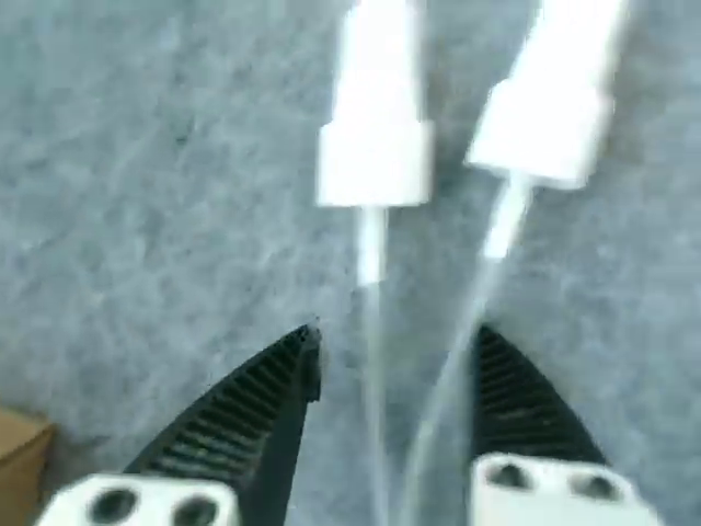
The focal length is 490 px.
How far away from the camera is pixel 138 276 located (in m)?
0.129

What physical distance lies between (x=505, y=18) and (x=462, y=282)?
0.189 feet

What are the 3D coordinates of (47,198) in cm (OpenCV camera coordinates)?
(-7.8, -1.6, 12.8)

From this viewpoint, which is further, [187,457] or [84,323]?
[84,323]

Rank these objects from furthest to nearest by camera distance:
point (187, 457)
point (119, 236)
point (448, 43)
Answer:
point (119, 236) > point (448, 43) > point (187, 457)

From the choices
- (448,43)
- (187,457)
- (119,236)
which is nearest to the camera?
(187,457)

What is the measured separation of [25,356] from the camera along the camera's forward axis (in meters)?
0.140

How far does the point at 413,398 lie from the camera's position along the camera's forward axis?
12.4 cm

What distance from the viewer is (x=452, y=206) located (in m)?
0.114

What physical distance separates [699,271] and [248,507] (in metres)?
0.104

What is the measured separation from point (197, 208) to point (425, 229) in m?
0.056

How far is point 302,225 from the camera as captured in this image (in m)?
0.119

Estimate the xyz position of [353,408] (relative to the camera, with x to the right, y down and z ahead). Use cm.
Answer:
(0.1, 3.8, 12.7)

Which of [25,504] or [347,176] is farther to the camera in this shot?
[25,504]

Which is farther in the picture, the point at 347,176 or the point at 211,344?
the point at 211,344

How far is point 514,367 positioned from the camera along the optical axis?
4.10 inches

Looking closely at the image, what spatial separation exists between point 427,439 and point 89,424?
3.73 inches

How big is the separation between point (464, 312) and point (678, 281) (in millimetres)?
47

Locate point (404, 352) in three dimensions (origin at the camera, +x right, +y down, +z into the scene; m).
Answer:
(0.013, 0.022, 0.122)

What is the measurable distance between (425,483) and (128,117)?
0.118 meters

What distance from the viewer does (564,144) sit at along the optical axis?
0.293ft

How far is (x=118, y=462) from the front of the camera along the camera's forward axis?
14.2cm

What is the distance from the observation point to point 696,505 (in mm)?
118
